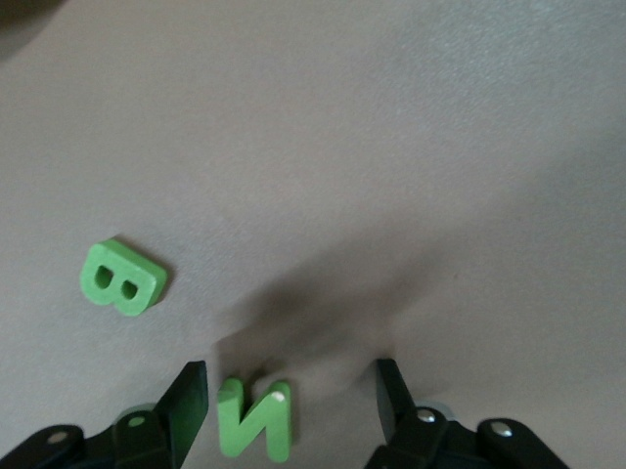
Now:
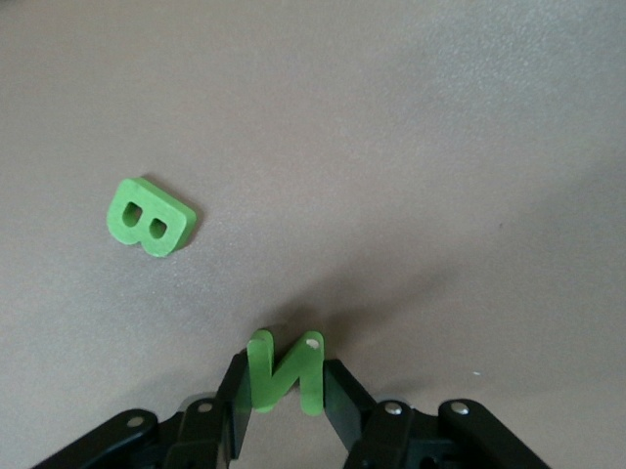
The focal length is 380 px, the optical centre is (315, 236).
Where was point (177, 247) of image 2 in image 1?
[149, 305]
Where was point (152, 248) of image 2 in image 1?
[124, 308]
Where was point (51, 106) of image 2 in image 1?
[19, 172]
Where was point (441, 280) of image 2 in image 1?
[402, 329]
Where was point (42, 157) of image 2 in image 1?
[14, 221]
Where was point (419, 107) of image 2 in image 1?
[372, 168]
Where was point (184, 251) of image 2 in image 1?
[157, 307]
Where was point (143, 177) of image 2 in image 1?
[113, 238]
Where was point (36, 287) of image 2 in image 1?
[16, 344]
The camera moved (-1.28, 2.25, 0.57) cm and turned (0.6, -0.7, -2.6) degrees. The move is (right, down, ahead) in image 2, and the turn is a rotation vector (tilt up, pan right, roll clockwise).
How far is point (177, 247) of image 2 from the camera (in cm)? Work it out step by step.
In image 1: (149, 305)
Lens distortion: small
Without the rotation = (149, 305) rotated by (-0.6, 0.7, 2.6) degrees = (151, 301)
Parallax in y = 301 - 247 = 54 px
Pixels from centre = 301 - 236 = 65 px
Depth = (focal length * move down - pixels from centre * move ahead) / parallax = (380 * 2.25 - 65 * 0.57) / 54 = (855 - 37.05) / 54 = 817.95 / 54 = 15.1 cm
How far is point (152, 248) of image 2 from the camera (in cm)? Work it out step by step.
In image 1: (124, 308)
Lens distortion: small
Without the rotation = (124, 308) rotated by (-0.6, 0.7, 2.6) degrees = (126, 303)
Parallax in y = 303 - 248 = 55 px
Pixels from centre = 303 - 236 = 67 px
Depth = (focal length * move down - pixels from centre * move ahead) / parallax = (380 * 2.25 - 67 * 0.57) / 55 = (855 - 38.19) / 55 = 816.81 / 55 = 14.9 cm
